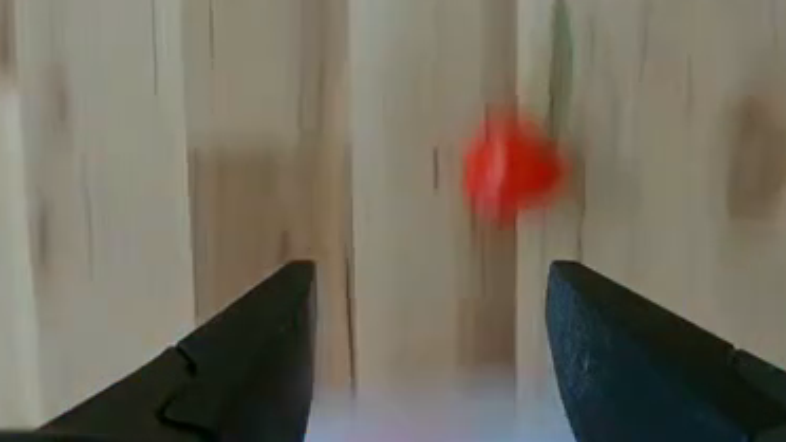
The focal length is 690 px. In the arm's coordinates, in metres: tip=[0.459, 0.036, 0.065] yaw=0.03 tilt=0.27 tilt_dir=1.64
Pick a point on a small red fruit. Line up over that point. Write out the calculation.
Small red fruit: at (512, 161)
Going straight down, the gripper lands at: (426, 230)
Error right in the picture ≈ 0.023 m
Error up in the picture ≈ 0.017 m
Picture right, in the arm's axes = (cos(yaw), sin(yaw)) = (cos(0.03), sin(0.03)) = (1.000, 0.030)
Picture up, in the arm's axes = (-sin(yaw), cos(yaw)) = (-0.030, 1.000)
Move = error right × picture right + error up × picture up = 0.023 × (1.000, 0.030) + 0.017 × (-0.030, 1.000) = (0.022, 0.018) m
Target = tip + move = (0.459, 0.036) + (0.022, 0.018) = (0.481, 0.054) m
Length of the move = √(0.022² + 0.018²) = 0.028 m
Lined up already (within 0.02 m)? 0.028 ≥ 0.02, so no
